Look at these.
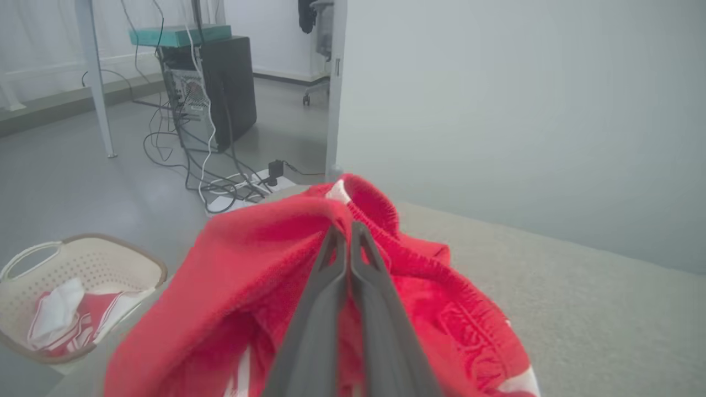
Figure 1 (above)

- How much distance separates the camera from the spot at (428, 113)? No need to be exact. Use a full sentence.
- In camera coordinates, the spot at (428, 113) has a depth of 56 centimetres.
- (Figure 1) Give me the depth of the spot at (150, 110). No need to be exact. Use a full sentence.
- From the lens, the spot at (150, 110) is about 170 centimetres away.
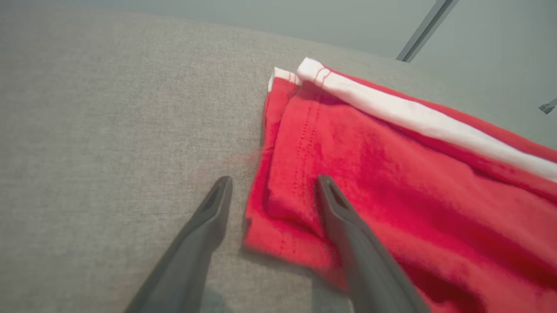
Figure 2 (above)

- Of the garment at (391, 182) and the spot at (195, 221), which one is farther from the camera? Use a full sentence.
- Measured from the camera, the farther of the spot at (195, 221) and the garment at (391, 182) is the garment at (391, 182).
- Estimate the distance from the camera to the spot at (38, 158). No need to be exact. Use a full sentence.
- The picture puts the spot at (38, 158) at a depth of 9 centimetres.
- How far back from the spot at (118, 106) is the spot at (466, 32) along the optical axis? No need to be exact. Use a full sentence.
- The extra depth of the spot at (466, 32) over the spot at (118, 106) is 47 centimetres.
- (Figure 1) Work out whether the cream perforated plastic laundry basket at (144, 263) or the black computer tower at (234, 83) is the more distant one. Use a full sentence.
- Comparing how far the cream perforated plastic laundry basket at (144, 263) and the black computer tower at (234, 83) are from the camera, the farther is the black computer tower.
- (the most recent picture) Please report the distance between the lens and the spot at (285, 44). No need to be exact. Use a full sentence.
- The depth at the spot at (285, 44) is 22 centimetres.
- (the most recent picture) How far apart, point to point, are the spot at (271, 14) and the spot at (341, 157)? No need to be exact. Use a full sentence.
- The actual distance between the spot at (271, 14) and the spot at (341, 157) is close to 46 centimetres.
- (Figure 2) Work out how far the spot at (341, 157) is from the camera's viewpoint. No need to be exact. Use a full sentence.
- The camera sees the spot at (341, 157) at a depth of 11 centimetres.
